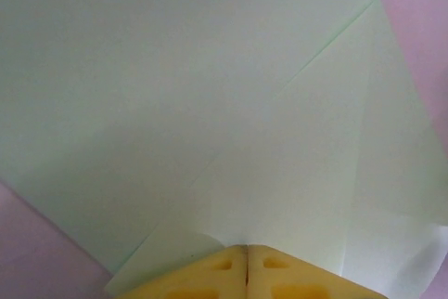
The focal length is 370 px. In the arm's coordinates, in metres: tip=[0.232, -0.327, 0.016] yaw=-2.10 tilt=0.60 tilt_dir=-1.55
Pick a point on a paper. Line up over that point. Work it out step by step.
Paper: pixel (122, 40)
Where the gripper would land: (245, 262)
Error right in the picture ≈ -0.028 m
Error up in the picture ≈ 0.056 m
Picture right, in the arm's axes = (cos(yaw), sin(yaw)) = (cos(-2.10), sin(-2.10)) = (-0.505, -0.863)
Picture up, in the arm's axes = (-sin(yaw), cos(yaw)) = (0.863, -0.505)
Move = error right × picture right + error up × picture up = -0.028 × (-0.505, -0.863) + 0.056 × (0.863, -0.505) = (0.062, -0.004) m
Target = tip + move = (0.232, -0.327) + (0.062, -0.004) = (0.294, -0.331) m
Distance to move = √(0.062² + (-0.004)²) = 0.062 m
Lined up before moving (within 0.02 m)? 0.062 ≥ 0.02, so no
